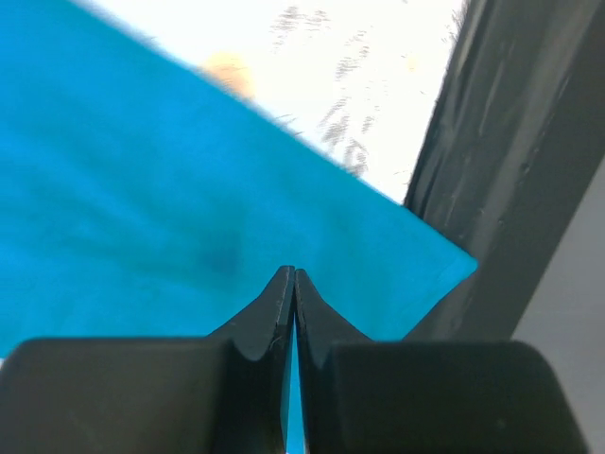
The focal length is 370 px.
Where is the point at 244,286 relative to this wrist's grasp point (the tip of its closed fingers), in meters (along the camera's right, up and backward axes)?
(-0.030, -0.017, -0.083)

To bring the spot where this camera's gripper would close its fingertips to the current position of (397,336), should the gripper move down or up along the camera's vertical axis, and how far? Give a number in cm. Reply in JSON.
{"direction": "down", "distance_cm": 6.1}

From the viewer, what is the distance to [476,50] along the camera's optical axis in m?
0.20

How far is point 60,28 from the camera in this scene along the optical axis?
15.9 cm

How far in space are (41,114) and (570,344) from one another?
1.429 ft

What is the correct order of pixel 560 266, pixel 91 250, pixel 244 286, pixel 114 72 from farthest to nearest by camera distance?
1. pixel 560 266
2. pixel 244 286
3. pixel 91 250
4. pixel 114 72

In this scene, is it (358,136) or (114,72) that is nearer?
(114,72)

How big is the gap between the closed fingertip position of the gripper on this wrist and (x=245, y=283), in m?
0.09

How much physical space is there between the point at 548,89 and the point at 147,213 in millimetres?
247

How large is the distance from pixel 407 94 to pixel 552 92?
97 millimetres

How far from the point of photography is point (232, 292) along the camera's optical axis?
0.762ft

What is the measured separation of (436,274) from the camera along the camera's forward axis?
258 millimetres

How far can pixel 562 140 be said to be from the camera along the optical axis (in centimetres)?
24.0

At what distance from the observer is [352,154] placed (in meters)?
0.21

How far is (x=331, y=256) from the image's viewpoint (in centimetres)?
23.6

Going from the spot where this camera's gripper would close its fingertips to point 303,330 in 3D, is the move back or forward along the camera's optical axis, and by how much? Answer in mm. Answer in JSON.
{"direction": "back", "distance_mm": 64}

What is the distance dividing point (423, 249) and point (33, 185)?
0.743 ft

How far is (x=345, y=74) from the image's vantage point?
0.639ft

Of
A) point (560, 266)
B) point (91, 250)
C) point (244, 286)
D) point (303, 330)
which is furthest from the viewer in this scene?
point (560, 266)

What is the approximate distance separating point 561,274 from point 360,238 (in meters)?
0.18

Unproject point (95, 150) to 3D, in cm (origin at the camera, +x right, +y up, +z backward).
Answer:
(-9.8, 3.9, -18.0)

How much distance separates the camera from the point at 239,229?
216 millimetres

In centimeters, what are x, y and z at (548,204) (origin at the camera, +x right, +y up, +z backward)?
(18.0, 1.8, -26.0)

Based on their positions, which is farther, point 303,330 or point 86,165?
point 86,165

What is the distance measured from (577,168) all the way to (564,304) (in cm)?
12.4

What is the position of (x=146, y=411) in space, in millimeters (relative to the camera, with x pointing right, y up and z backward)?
(-12, -15, -29)

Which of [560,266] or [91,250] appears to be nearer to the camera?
[91,250]
